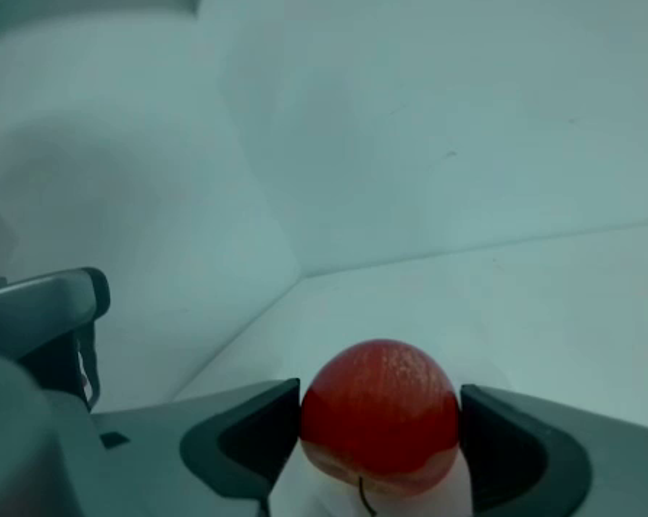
Query: Now determine: the red apple near (380,413) or point (379,83), which is farther from the camera?
Result: Point (379,83) is farther.
Query: What's the camera depth reading for point (374,307)?
Result: Point (374,307) sits about 0.300m away.
Query: Depth-wise, which is further back, point (308,322) or point (222,286)?
Result: I think point (222,286).
Query: Compute the depth of point (409,248) in camera coordinates.
Result: Depth: 0.369m.
Query: How far does point (395,232) lie from the point of view of this shot?
Result: Estimated at 0.375m.
Query: How far is point (222,286) to the red apple near (380,413)?
Result: The distance is about 0.458m.
Query: how far away is point (454,125) from the camera in this shot
Result: Approximately 0.243m.
